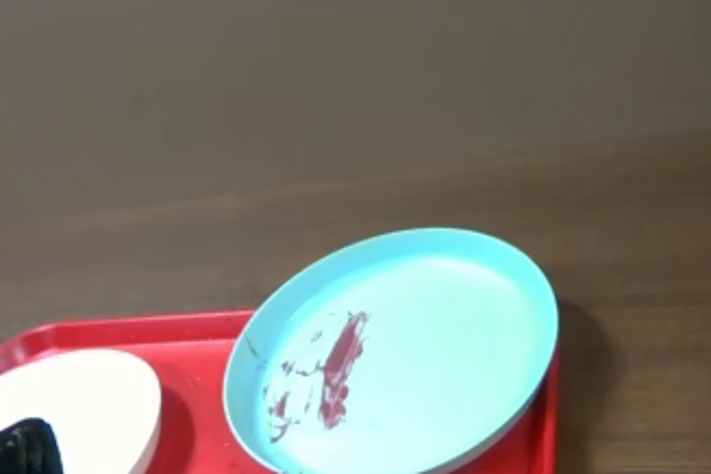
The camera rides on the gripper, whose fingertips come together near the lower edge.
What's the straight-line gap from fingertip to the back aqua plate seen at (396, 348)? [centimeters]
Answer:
around 30 centimeters
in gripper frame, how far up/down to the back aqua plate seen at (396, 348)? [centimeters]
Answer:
down 17 centimeters
